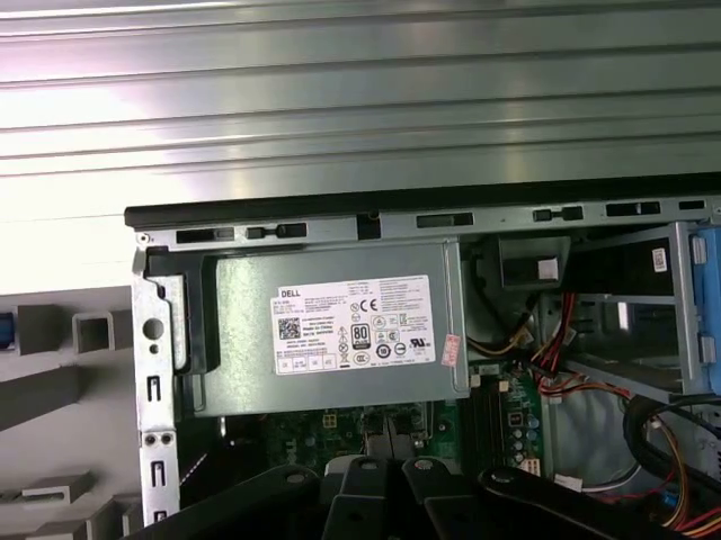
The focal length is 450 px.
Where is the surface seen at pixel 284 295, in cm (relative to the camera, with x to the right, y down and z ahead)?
(-3.6, 0.9, 21.5)

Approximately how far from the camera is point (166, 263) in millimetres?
203

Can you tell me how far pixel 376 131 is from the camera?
37.9cm

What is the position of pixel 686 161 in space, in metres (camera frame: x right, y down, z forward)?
(0.286, -0.100, 0.387)

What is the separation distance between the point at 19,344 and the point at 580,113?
48.5cm

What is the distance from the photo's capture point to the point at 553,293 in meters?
0.360

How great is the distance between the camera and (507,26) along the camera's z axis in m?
0.386

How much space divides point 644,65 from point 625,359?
257 mm

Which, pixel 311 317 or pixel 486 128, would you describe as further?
pixel 486 128

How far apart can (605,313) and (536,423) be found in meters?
0.107

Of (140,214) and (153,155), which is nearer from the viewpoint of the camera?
(140,214)

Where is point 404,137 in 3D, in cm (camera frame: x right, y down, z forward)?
(3.8, -11.8, 38.0)

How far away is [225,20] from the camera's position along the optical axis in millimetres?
380

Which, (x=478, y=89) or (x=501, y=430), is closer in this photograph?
(x=501, y=430)

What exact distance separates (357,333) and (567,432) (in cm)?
25.0

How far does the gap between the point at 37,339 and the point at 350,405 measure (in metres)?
0.274

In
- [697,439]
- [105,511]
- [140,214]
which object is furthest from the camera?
[697,439]

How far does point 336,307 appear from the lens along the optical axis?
0.705 feet

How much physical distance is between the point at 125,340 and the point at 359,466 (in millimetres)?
290

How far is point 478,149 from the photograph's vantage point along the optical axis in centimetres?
38.1

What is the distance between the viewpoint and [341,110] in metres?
0.379

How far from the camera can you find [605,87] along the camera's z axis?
1.269 feet

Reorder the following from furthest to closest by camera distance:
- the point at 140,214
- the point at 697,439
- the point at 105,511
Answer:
the point at 697,439, the point at 105,511, the point at 140,214
